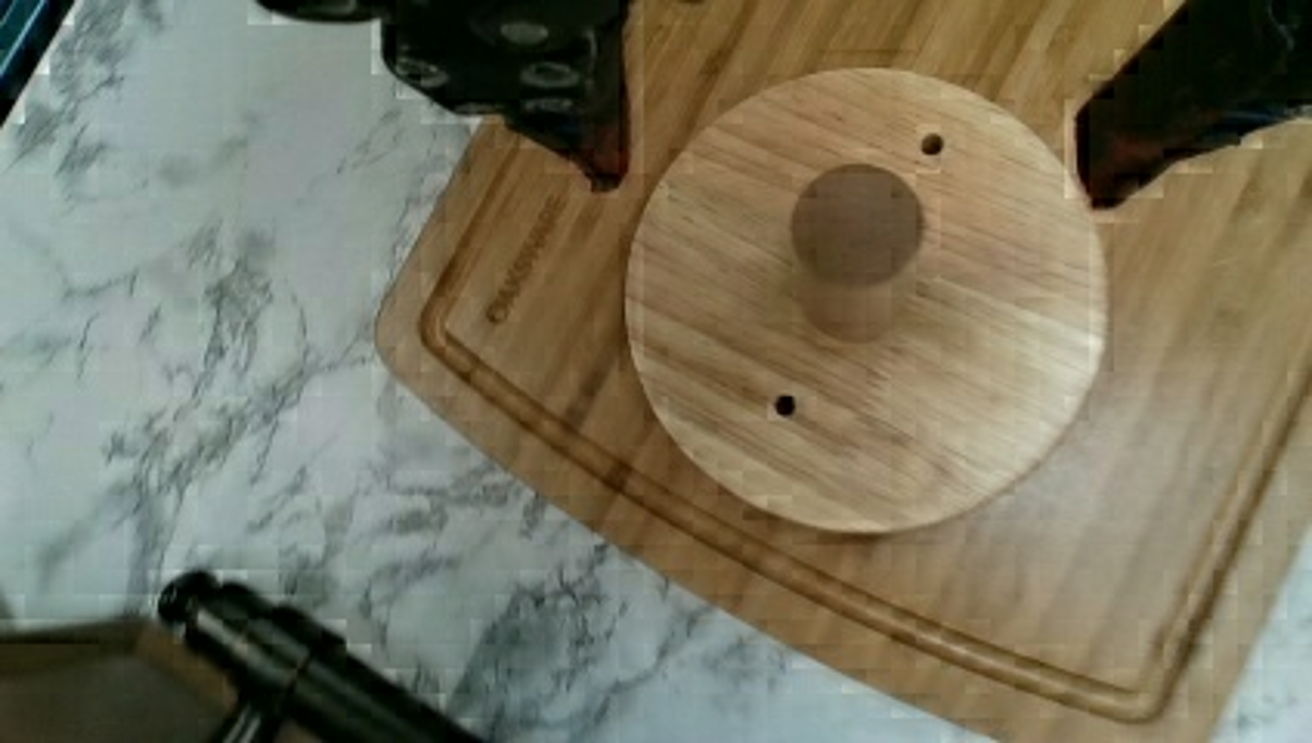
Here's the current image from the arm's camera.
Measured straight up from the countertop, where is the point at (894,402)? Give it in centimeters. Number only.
4.0
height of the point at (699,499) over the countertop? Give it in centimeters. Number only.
1.7
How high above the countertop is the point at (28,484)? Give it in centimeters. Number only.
0.0
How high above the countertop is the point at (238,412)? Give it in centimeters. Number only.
0.0
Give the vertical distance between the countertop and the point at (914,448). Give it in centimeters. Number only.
4.0
